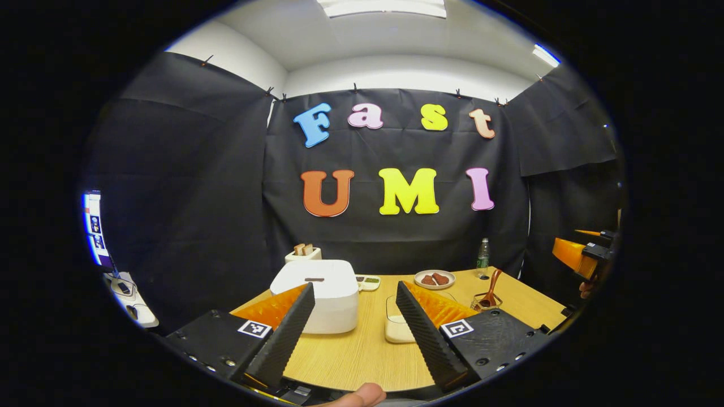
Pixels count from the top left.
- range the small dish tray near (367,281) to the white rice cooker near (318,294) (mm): 437
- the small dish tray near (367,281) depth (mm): 734
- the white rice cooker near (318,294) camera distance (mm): 343
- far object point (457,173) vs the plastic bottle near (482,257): point (457,173)
